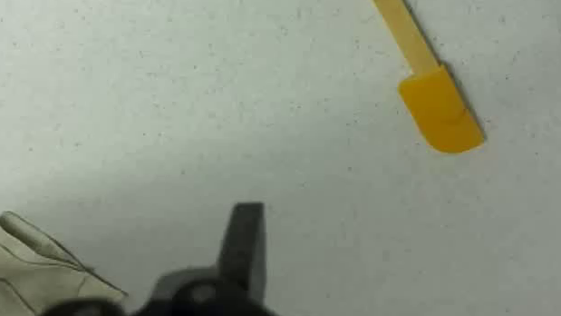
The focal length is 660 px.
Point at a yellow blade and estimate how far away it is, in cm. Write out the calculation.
Location: (429, 91)
Opposite edges: (418, 125), (462, 101)
Span in the image = √((462 − 418)² + (125 − 101)²) = 50 px
Actual span ≈ 3.5 cm
Depth = focal length × actual span ÷ span in the image = 660 × 3.5 ÷ 50 = 46.2 cm
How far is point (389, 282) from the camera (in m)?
0.561
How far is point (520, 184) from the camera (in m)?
0.489
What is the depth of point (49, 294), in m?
0.612
